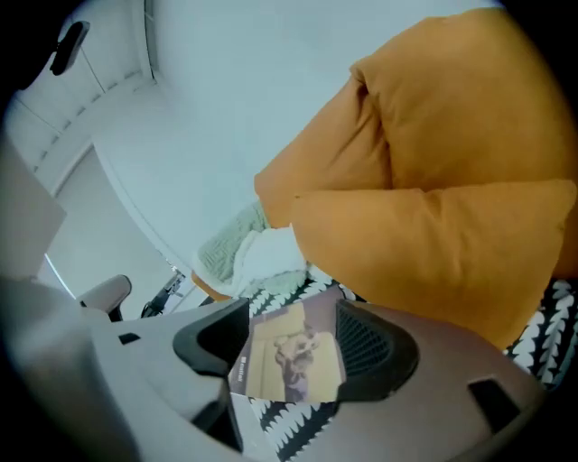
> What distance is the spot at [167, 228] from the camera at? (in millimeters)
That's 1189 millimeters.
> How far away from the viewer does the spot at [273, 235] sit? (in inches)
It's about 15.6 inches away.
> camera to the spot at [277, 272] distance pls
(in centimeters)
I'd say 32.3 centimeters.
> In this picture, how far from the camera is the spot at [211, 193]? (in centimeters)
Depth: 136.9 centimeters.
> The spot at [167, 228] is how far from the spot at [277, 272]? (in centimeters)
Somewhere around 156.3 centimeters.
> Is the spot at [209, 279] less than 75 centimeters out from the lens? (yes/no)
Yes
